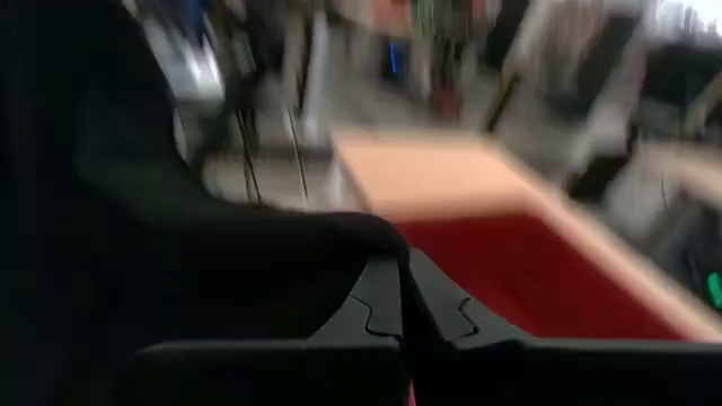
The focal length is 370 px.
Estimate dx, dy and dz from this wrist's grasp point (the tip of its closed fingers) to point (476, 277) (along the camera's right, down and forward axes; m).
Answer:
(0.236, 0.142, 0.681)

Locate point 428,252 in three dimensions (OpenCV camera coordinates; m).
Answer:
(0.122, 0.090, 0.684)

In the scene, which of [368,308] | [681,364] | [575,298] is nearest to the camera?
[681,364]

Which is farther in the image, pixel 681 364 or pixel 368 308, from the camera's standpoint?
pixel 368 308

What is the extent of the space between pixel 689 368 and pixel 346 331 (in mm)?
43

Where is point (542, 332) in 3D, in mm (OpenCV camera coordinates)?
(346, 248, 699)

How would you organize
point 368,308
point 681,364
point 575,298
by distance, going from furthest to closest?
1. point 575,298
2. point 368,308
3. point 681,364

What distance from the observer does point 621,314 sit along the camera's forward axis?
22.62 inches

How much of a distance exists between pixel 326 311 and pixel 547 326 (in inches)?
27.37

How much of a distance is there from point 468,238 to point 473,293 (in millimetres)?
164

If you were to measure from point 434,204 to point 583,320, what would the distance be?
326mm

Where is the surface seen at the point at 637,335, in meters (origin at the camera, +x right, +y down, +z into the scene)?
(0.423, 0.203, 0.555)

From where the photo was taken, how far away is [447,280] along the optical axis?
83 millimetres

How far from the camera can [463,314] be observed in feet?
0.217

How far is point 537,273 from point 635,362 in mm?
750

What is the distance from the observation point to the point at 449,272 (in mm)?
741

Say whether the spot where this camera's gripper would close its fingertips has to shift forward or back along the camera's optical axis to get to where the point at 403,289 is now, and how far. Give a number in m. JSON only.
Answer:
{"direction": "back", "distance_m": 0.024}

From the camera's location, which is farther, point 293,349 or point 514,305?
point 514,305

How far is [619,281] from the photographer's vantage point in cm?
58.3

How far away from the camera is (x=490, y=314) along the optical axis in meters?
0.066

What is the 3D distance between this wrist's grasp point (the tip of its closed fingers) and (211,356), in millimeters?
79

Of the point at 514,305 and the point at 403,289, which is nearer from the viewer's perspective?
the point at 403,289

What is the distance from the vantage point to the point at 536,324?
0.711 metres

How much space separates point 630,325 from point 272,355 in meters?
0.702

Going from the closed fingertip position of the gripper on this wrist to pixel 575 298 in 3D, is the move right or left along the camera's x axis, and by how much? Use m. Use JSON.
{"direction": "right", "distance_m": 0.366}

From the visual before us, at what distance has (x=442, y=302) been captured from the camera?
71mm

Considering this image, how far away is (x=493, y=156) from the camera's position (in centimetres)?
157.0
